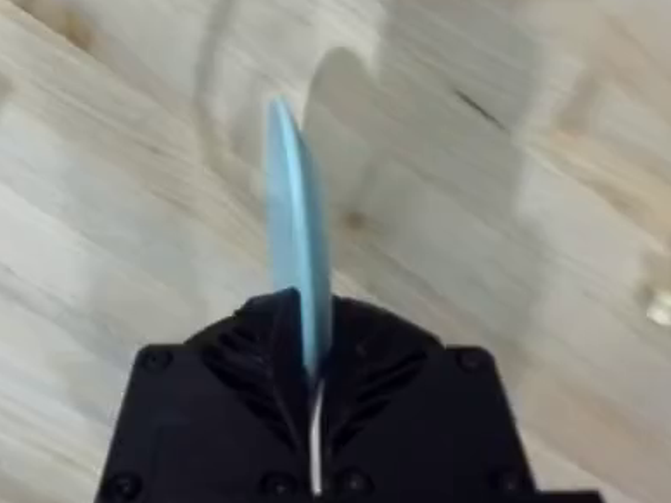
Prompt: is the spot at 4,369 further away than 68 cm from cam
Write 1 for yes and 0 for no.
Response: 0

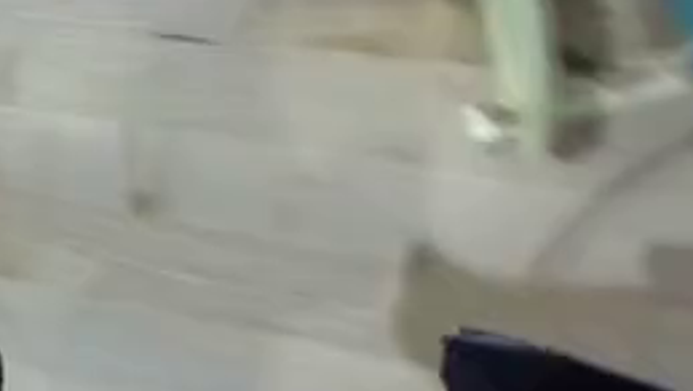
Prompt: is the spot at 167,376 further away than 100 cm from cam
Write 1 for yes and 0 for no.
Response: 0

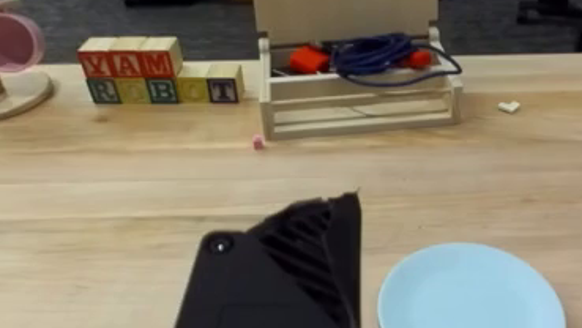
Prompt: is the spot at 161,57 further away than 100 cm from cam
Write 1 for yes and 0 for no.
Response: 0

